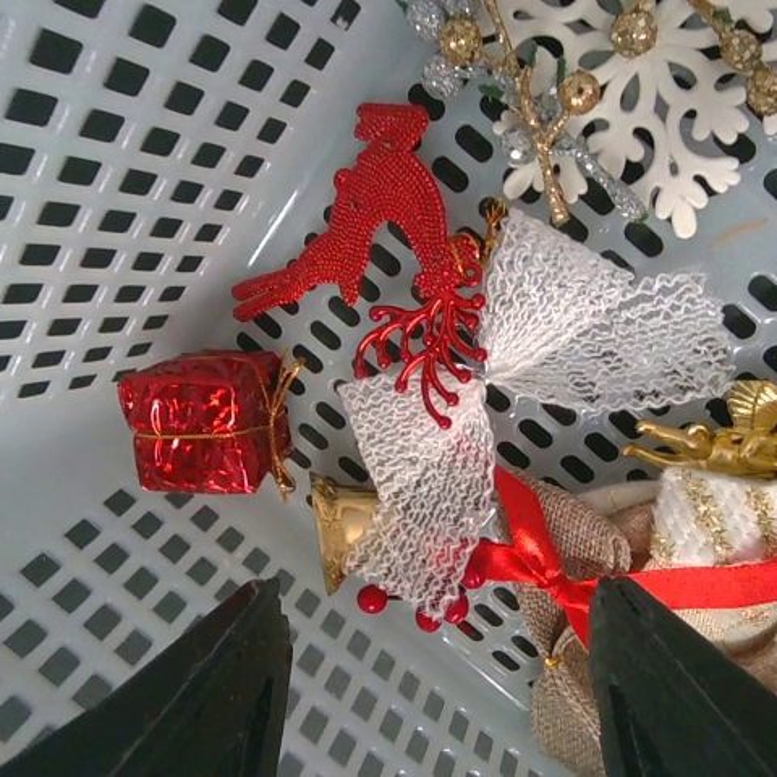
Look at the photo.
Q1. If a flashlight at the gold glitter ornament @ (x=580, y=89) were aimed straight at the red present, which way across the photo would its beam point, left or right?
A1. left

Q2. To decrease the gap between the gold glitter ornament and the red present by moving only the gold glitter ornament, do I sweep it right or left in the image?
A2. left

